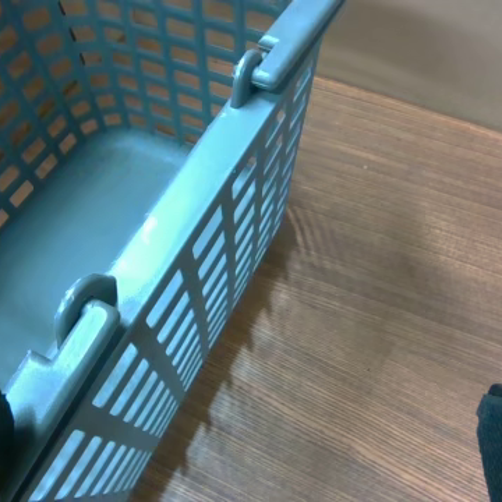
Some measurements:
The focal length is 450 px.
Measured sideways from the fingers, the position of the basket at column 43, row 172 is 0.206 m to the left.
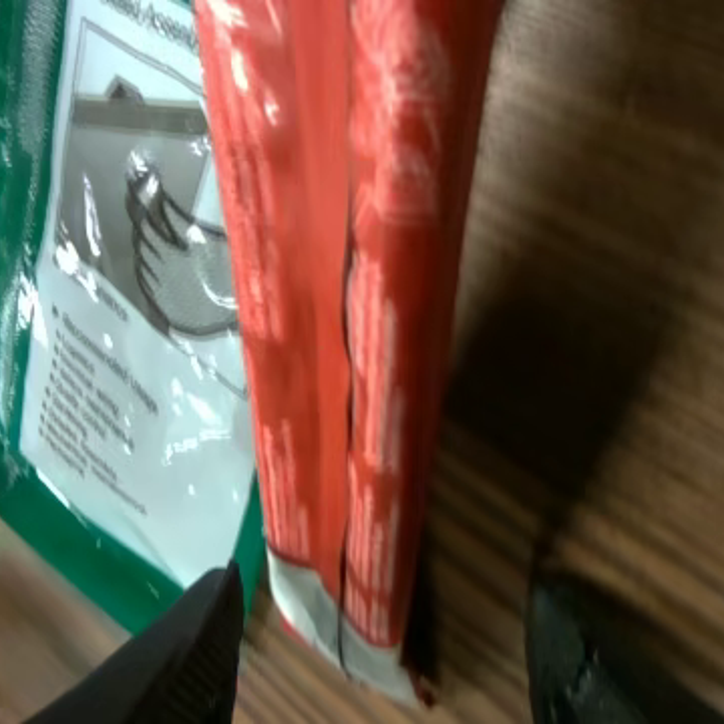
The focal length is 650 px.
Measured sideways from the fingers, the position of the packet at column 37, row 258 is 0.066 m to the left.
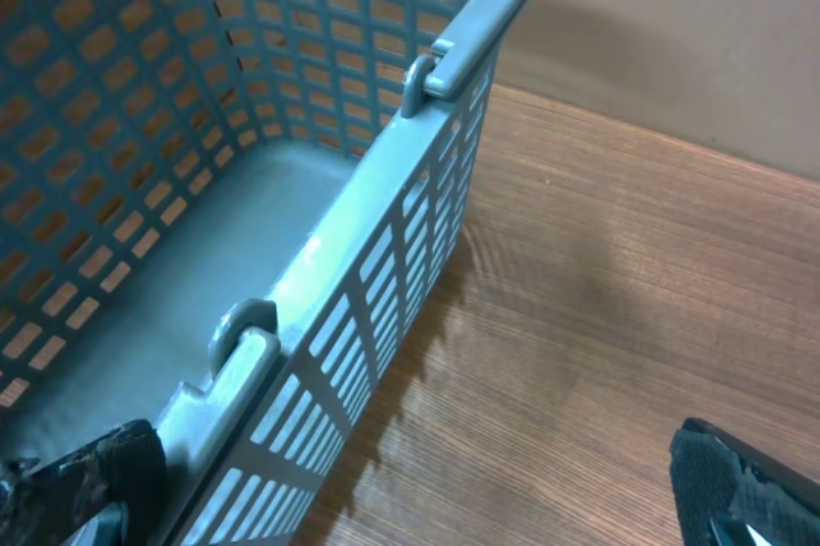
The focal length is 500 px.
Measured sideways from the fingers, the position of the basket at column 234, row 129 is 0.176 m to the left.
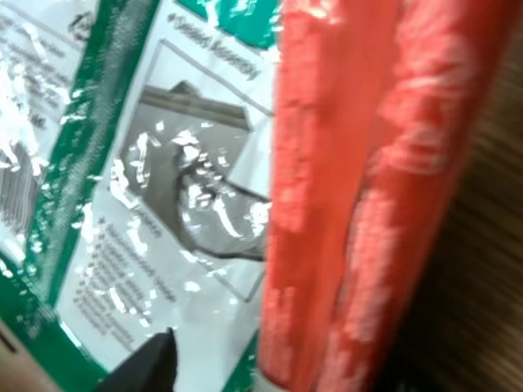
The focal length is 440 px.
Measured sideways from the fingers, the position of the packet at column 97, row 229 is 0.049 m to the left.
